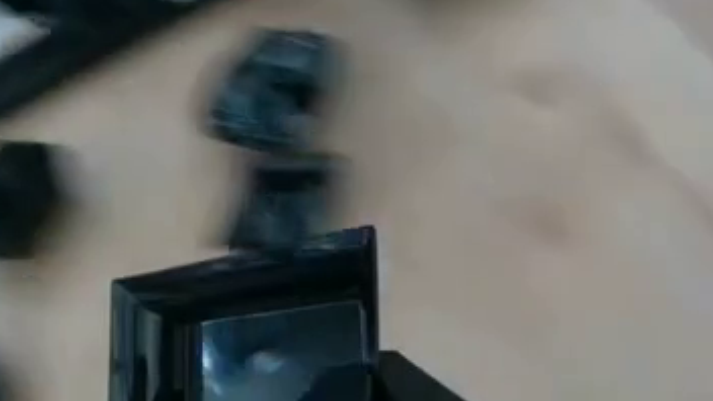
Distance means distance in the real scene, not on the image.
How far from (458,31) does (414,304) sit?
17.7 cm

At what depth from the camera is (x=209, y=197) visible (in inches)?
15.05

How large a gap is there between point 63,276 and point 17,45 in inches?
10.72

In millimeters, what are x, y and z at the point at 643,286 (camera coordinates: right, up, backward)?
(113, -35, -267)

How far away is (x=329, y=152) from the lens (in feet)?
1.20

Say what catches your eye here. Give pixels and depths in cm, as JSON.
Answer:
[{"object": "square black plate", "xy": [235, 375], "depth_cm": 12.2}]

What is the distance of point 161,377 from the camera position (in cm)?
12.1

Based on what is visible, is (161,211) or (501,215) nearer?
(501,215)

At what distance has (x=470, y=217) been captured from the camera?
0.31 meters

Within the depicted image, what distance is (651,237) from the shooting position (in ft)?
0.91

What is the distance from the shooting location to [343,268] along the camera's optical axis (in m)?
0.11

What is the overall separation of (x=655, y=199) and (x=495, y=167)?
0.236 feet

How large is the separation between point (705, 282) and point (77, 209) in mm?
354

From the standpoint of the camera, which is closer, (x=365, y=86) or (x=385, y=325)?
(x=385, y=325)

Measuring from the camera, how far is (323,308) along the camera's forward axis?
119mm

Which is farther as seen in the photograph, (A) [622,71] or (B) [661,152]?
(A) [622,71]

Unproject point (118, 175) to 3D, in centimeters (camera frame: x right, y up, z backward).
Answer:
(-15.7, 1.7, -42.4)

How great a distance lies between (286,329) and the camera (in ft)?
0.40
